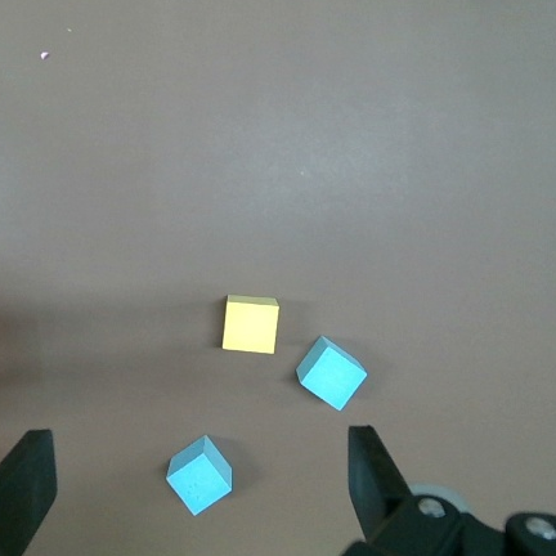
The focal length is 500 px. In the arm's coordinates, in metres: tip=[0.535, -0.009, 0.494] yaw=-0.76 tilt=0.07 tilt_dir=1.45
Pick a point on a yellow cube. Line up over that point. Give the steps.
Yellow cube: pixel (251, 317)
Spot straight below the gripper: (239, 273)
Error right in the image: about 0.016 m
Error up in the image: about -0.047 m
Image right, in the arm's axes = (cos(yaw), sin(yaw)) = (cos(-0.76), sin(-0.76)) = (0.725, -0.689)
Image up, in the arm's axes = (-sin(yaw), cos(yaw)) = (0.689, 0.725)
Move = error right * image right + error up * image up = 0.016 * (0.725, -0.689) + (-0.047) * (0.689, 0.725) = (-0.021, -0.045) m
Goal = tip + move = (0.535, -0.009) + (-0.021, -0.045) = (0.514, -0.054) m
Distance to move = sqrt((-0.021)^2 + (-0.045)^2) = 0.050 m
Already lined up (within 0.02 m)? 0.050 >= 0.02, so no
